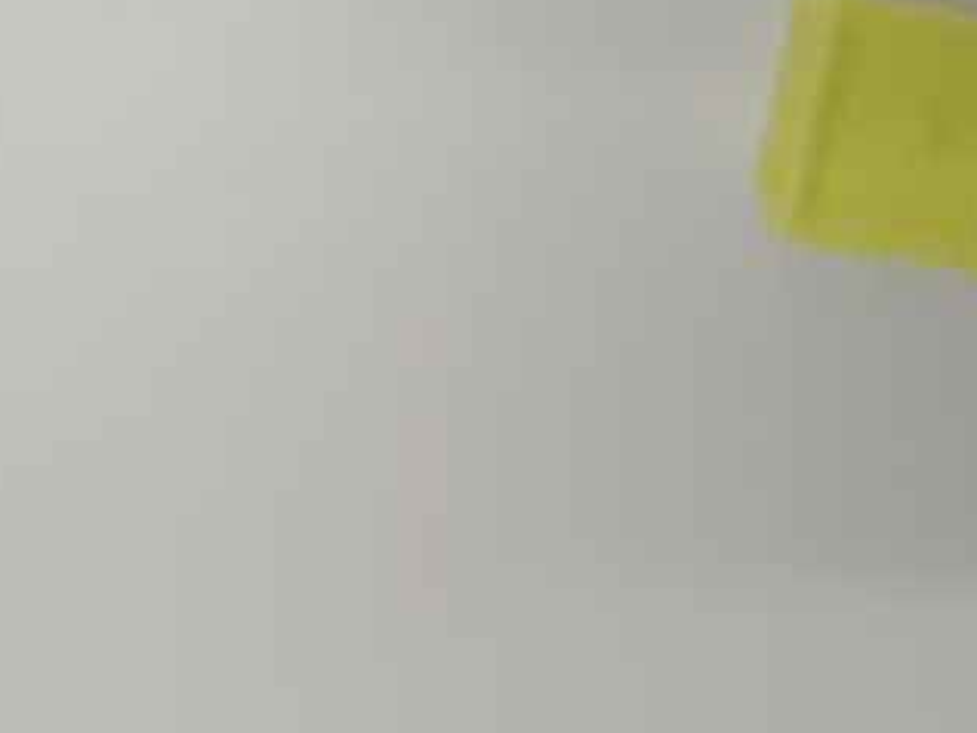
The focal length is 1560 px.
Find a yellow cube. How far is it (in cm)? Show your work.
Position in the image: (913, 109)
Edges: (884, 253), (935, 6)
Span in the image = √((935 − 884)² + (253 − 6)²) = 252 px
Physical span ≈ 5.5 cm
Depth = focal length × physical span / span in the image = 1560 × 5.5 / 252 = 34.0 cm
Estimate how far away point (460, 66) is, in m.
0.39
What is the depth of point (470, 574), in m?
0.43
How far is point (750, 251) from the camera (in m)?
0.41
